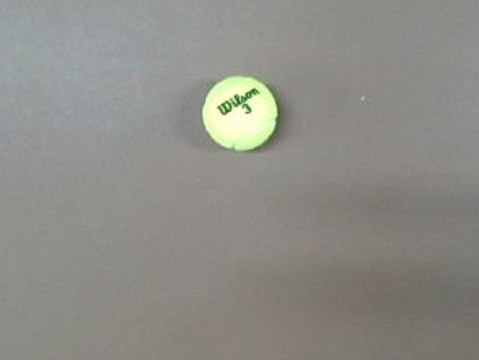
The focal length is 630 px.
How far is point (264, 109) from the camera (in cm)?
57.0
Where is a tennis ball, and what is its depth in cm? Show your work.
Location: (240, 111)
Endpoints: (203, 113), (277, 113)
Size in the image = 277 - 203 = 74 px
Actual size ≈ 6.8 cm
Depth = focal length * actual size / size in the image = 630 * 6.8 / 74 = 57.9 cm
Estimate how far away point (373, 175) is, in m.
0.636
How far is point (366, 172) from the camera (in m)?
0.635
